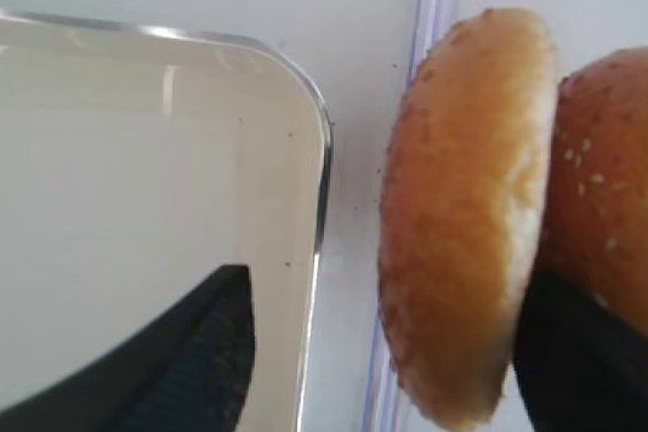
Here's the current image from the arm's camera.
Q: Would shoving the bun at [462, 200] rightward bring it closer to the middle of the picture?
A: No.
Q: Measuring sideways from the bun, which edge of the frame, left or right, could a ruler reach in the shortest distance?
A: Right.
